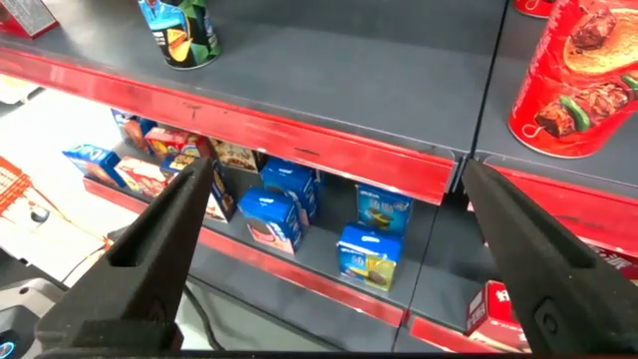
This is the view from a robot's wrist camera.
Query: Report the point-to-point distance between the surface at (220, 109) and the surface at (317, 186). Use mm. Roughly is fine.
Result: approximately 367 mm
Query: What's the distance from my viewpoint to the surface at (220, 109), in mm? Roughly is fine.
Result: approximately 325 mm
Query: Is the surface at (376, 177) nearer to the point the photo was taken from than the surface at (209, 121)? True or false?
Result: true
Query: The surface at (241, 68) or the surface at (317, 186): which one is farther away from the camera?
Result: the surface at (317, 186)
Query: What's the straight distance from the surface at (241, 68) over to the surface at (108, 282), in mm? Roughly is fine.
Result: approximately 319 mm
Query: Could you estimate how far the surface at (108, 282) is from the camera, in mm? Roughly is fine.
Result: approximately 71 mm
